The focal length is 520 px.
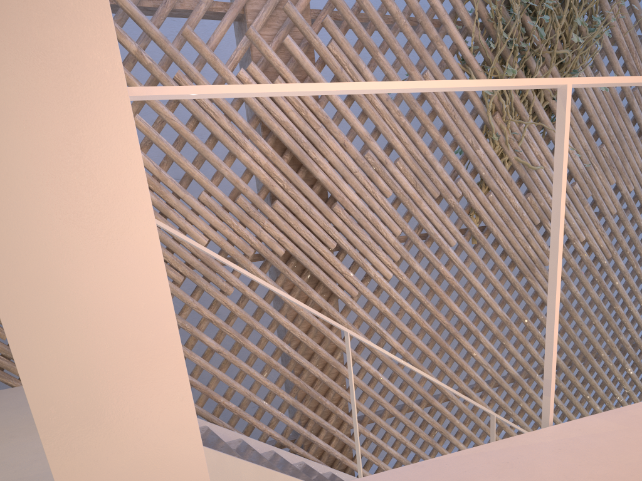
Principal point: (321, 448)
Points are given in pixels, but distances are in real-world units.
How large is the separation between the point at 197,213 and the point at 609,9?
2115 mm

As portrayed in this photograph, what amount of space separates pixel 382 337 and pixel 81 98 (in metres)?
1.90

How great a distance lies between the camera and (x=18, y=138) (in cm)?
42

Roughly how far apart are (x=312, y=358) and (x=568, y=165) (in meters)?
1.58

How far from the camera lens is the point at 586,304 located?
2.77m

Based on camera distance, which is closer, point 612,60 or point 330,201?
point 330,201

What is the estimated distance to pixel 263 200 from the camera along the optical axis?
1.91 meters

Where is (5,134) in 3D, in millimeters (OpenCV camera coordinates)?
(-255, -253, 417)

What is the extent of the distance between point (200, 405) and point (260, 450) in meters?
0.30

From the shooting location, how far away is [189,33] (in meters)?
1.61

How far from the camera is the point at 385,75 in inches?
76.6

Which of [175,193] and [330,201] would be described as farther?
[330,201]

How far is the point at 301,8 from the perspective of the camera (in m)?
1.79

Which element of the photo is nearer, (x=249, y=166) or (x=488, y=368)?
(x=249, y=166)

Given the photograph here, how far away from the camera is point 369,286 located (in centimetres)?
374

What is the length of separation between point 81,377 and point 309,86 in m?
0.41

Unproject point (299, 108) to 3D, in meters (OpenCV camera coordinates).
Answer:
(-0.07, -1.20, 1.82)

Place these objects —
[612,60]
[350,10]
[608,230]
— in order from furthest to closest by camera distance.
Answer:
[608,230]
[612,60]
[350,10]

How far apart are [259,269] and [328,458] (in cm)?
90

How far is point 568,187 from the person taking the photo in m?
2.49

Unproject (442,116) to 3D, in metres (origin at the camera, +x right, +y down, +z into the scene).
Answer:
(0.49, -1.34, 2.08)

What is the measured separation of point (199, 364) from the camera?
191 cm

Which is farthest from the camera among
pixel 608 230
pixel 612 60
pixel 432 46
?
pixel 608 230
